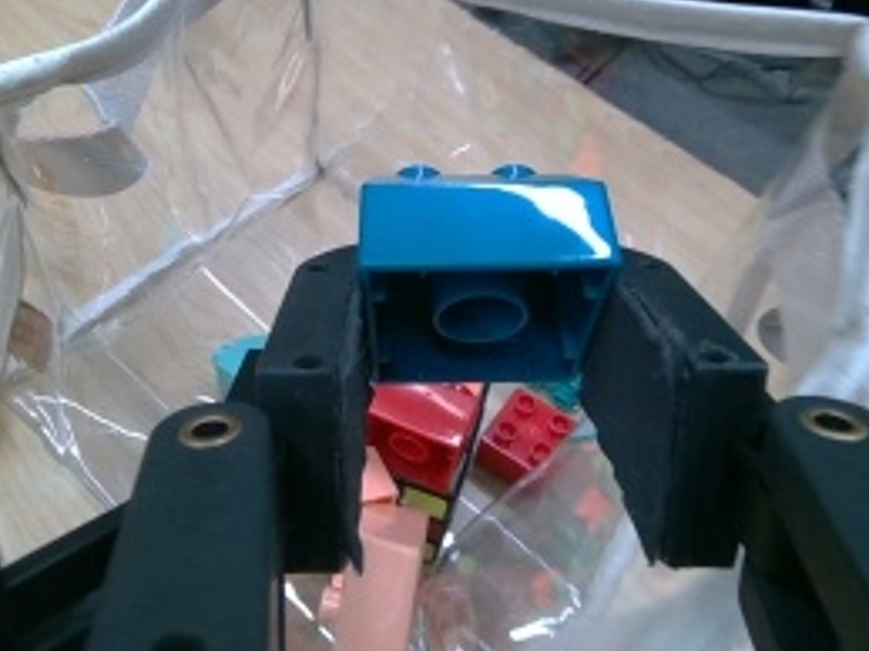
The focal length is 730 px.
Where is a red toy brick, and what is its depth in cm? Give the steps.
Pixel: (531, 427)
Opposite edges: (499, 474), (545, 405)
Size in the image = √((545 − 499)² + (474 − 405)²) = 83 px
Physical size ≈ 3.4 cm
Distance from the camera = focal length × physical size / size in the image = 730 × 3.4 / 83 = 29.9 cm
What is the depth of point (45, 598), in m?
0.061
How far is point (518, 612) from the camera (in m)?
0.264
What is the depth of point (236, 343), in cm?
29.4
